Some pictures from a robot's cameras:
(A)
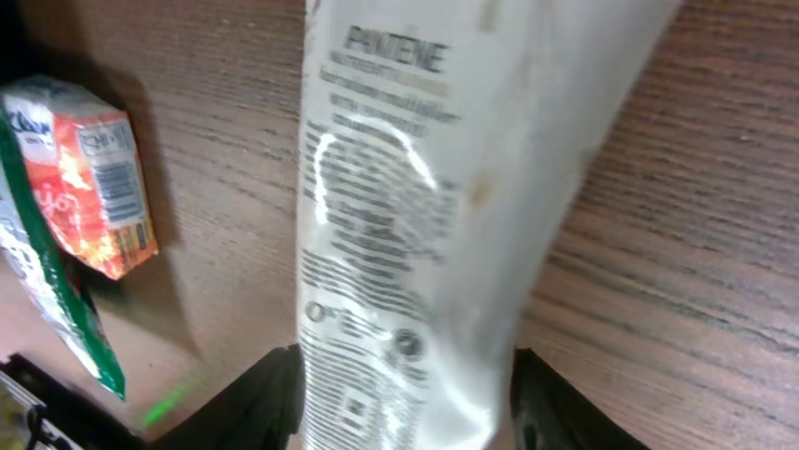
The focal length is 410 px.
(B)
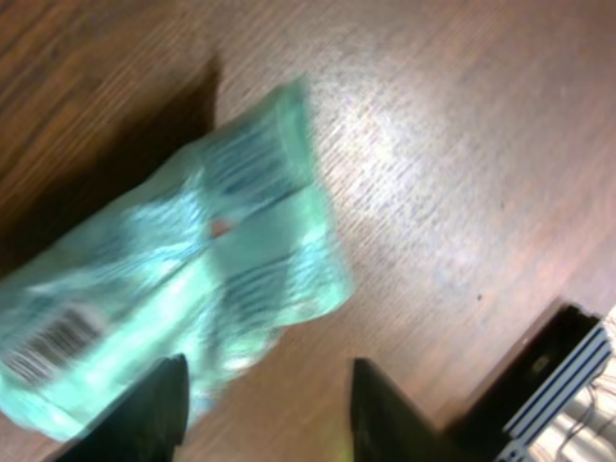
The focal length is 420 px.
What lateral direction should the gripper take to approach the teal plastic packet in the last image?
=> Left.
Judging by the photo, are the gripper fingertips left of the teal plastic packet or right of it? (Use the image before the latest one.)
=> Right.
